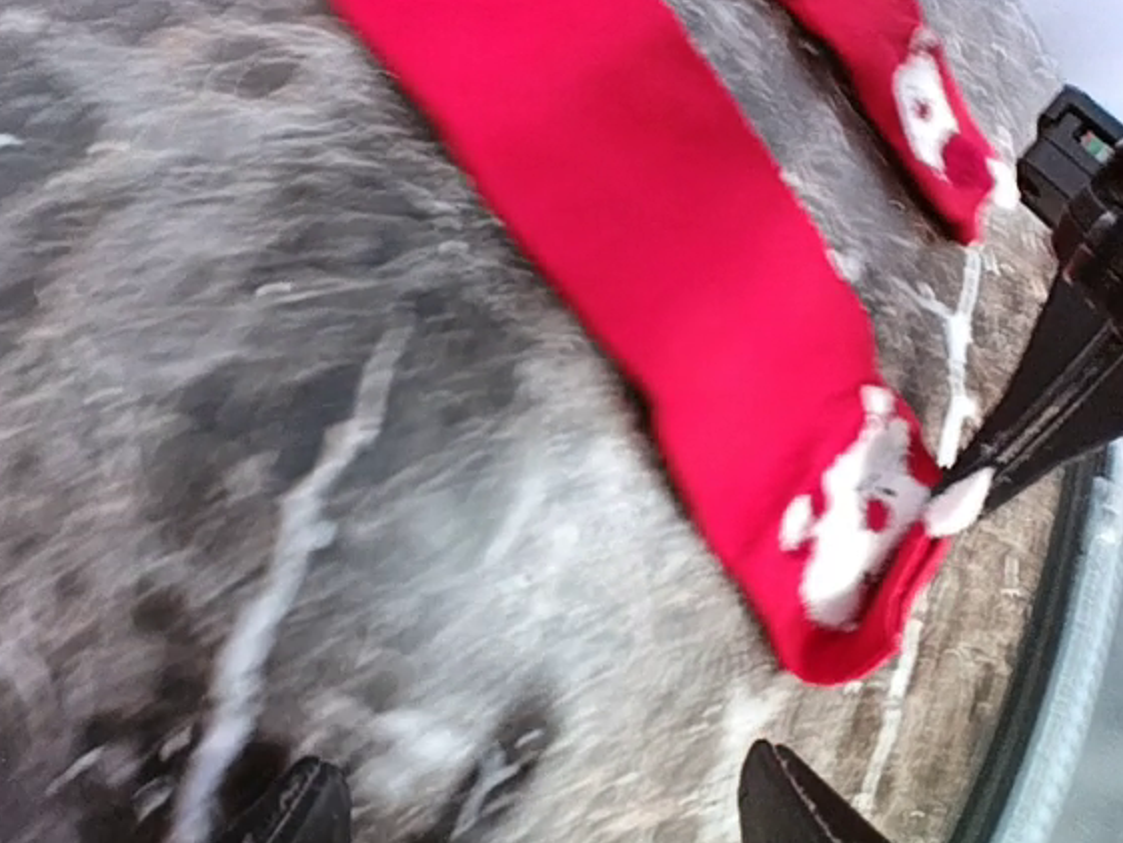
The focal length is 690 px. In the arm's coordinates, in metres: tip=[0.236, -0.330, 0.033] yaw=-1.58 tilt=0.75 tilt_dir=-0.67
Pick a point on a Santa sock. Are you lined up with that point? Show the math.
Santa sock: pixel (561, 83)
Going straight down, the gripper lands at: (478, 744)
Error right in the image ≈ 0.016 m
Error up in the image ≈ 0.127 m
Image right, in the arm's axes = (cos(yaw), sin(yaw)) = (cos(-1.58), sin(-1.58)) = (-0.009, -1.000)
Image up, in the arm's axes = (-sin(yaw), cos(yaw)) = (1.000, -0.009)
Move = error right · image right + error up · image up = 0.016 · (-0.009, -1.000) + 0.127 · (1.000, -0.009) = (0.127, -0.017) m
New position = tip + move = (0.236, -0.330) + (0.127, -0.017) = (0.363, -0.347) m
Length of the move = √(0.127² + (-0.017)²) = 0.128 m
Lined up (within 0.02 m)? 0.128 ≥ 0.02, so no
